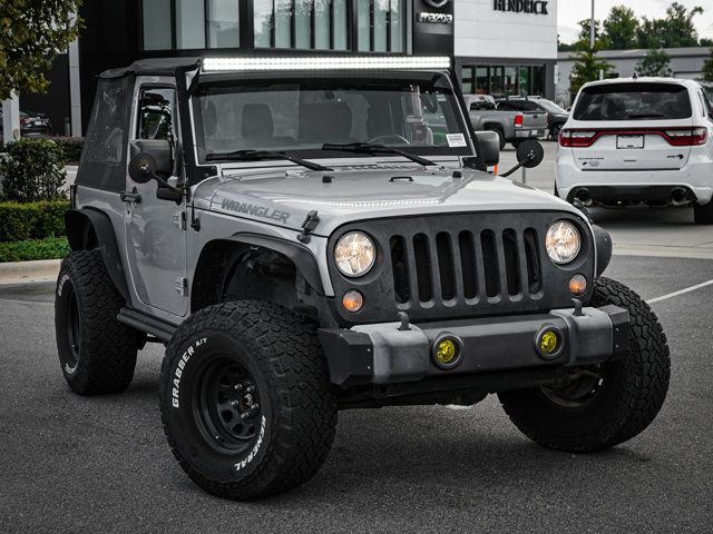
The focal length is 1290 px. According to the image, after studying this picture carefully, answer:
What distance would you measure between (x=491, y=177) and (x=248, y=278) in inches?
50.8

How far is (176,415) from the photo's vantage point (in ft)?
18.2

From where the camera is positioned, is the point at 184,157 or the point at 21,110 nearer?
the point at 184,157

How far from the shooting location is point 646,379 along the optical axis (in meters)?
5.75

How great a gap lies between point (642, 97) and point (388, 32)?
1524 inches

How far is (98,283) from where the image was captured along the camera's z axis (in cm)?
736

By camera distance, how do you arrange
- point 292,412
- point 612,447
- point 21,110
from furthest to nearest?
point 21,110
point 612,447
point 292,412

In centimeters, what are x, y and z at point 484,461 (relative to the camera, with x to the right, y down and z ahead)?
(60, 91, 605)

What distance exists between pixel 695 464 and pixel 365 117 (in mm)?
2397

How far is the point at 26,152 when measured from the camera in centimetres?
1625

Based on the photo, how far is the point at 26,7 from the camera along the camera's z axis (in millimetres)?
14664

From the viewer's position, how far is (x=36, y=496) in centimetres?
551

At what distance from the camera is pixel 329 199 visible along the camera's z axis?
17.8ft

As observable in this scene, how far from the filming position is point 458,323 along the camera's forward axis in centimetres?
527

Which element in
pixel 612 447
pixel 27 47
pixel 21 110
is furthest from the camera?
pixel 21 110

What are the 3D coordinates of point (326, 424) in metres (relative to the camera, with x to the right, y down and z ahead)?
(-0.12, 0.63, 5.16)

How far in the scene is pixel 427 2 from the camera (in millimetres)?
59062

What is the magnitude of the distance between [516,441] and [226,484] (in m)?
1.74

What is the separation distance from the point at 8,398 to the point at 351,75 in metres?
2.80

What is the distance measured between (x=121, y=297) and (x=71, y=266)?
0.40 meters

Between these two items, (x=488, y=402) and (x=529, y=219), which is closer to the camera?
(x=529, y=219)

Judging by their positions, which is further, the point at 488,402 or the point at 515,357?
the point at 488,402

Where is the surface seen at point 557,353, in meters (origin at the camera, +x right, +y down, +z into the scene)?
(0.83, 0.36, 5.32)
